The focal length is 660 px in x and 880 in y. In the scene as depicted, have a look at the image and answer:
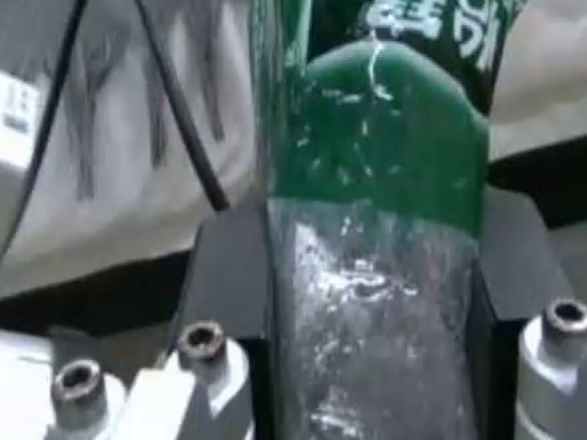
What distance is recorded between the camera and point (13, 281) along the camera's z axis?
0.608 meters

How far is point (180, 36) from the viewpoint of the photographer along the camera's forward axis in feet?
1.710

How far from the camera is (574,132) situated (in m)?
0.627

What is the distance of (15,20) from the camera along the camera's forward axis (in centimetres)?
51.3

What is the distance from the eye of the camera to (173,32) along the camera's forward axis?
521 millimetres

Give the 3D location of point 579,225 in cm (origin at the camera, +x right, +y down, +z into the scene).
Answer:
(30.6, 0.4, 69.8)

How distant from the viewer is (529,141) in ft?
2.044

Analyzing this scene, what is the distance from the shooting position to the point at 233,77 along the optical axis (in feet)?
1.743

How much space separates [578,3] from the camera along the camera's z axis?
0.565 meters

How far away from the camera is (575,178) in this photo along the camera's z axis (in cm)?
66.7
